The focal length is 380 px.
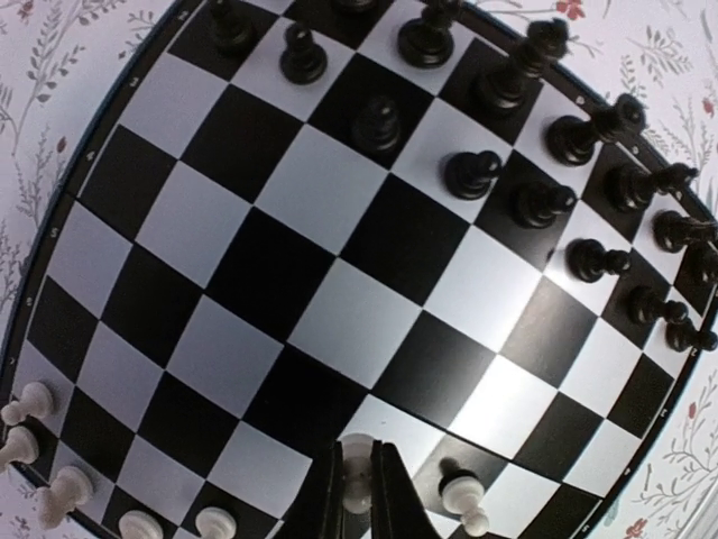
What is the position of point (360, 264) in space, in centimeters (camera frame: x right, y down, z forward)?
(0.2, 0.0, 11.9)

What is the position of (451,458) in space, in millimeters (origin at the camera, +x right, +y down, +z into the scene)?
(34, 69, 122)

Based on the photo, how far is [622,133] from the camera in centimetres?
8.8

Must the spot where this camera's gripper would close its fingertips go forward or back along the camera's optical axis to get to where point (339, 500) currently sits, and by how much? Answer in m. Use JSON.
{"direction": "back", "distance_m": 0.021}

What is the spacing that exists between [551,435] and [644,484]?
104 mm

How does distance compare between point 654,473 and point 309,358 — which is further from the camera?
point 654,473

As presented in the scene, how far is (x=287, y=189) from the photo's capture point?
0.118m

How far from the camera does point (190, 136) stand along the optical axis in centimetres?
11.6

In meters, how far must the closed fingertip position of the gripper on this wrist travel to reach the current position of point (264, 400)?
0.041

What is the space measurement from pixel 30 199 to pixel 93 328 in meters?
0.076

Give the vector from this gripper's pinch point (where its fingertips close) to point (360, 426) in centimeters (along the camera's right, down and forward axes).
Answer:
(0.1, 0.2, 2.7)

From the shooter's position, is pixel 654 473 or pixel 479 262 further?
pixel 654 473

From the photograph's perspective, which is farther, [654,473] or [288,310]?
[654,473]

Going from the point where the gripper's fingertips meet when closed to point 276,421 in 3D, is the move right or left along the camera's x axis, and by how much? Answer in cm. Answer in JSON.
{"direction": "left", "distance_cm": 2.7}

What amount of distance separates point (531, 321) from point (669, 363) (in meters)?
0.082

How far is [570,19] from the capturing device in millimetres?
136

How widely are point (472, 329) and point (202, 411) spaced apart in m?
0.096

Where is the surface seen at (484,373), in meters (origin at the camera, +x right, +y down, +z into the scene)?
(0.044, 0.037, 0.122)

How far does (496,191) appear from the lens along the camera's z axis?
4.71 inches

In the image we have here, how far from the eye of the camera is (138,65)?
11.5cm

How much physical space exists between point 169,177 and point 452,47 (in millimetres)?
106

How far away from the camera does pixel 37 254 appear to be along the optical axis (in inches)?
4.55

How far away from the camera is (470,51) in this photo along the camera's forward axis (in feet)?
0.387

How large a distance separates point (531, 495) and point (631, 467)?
0.182ft

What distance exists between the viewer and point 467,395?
4.79 inches
